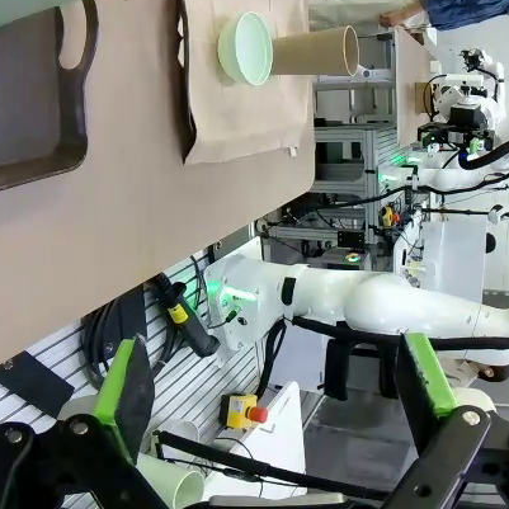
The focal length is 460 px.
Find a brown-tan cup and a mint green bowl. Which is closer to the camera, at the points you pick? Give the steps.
Brown-tan cup: pixel (321, 52), depth ≈ 72.9 cm
Mint green bowl: pixel (245, 39), depth ≈ 64.9 cm
Depths: 64.9 < 72.9
Closer to the camera: mint green bowl
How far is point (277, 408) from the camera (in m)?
1.116
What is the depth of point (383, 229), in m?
2.471
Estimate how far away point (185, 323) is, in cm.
80.4
